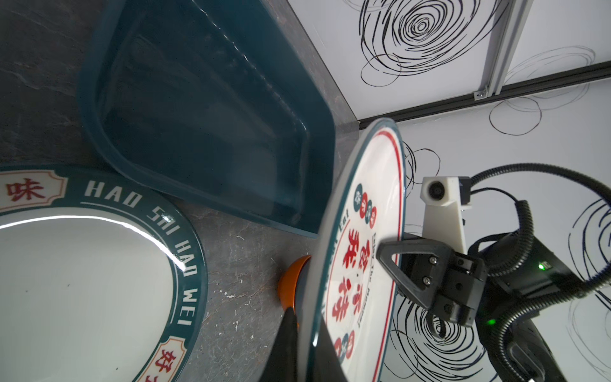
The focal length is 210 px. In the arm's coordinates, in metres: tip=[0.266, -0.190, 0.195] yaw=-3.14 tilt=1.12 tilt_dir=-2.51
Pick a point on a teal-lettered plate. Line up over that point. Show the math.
Teal-lettered plate: at (105, 272)
Where the gripper would land: (127, 268)
Gap right in the image ≈ -0.015 m
Gap up in the image ≈ -0.001 m
Image right, in the arm's axes = (cos(yaw), sin(yaw)) = (cos(-3.14), sin(-3.14)) = (-1.000, -0.002)
Image up, in the arm's axes = (-sin(yaw), cos(yaw)) = (0.002, -1.000)
Move = gap right × image right + gap up × image up = -0.015 × (-1.000, -0.002) + (-0.001) × (0.002, -1.000) = (0.015, 0.001) m
Target = tip + move = (0.266, -0.190) + (0.015, 0.001) = (0.281, -0.189) m
Distance to move = √(0.015² + 0.001²) = 0.015 m
Lined up before moving (within 0.02 m)? 0.015 < 0.02, so yes
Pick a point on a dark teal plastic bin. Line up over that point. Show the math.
Dark teal plastic bin: at (207, 114)
Where the gripper would land: (127, 268)
Gap right in the image ≈ 0.074 m
Gap up in the image ≈ 0.157 m
Image right, in the arm's axes = (cos(yaw), sin(yaw)) = (cos(-3.14), sin(-3.14)) = (-1.000, -0.002)
Image up, in the arm's axes = (-sin(yaw), cos(yaw)) = (0.002, -1.000)
Move = gap right × image right + gap up × image up = 0.074 × (-1.000, -0.002) + 0.157 × (0.002, -1.000) = (-0.074, -0.157) m
Target = tip + move = (0.266, -0.190) + (-0.074, -0.157) = (0.192, -0.347) m
Distance to move = √((-0.074)² + (-0.157)²) = 0.174 m
Lined up before moving (within 0.02 m)? 0.174 ≥ 0.02, so no
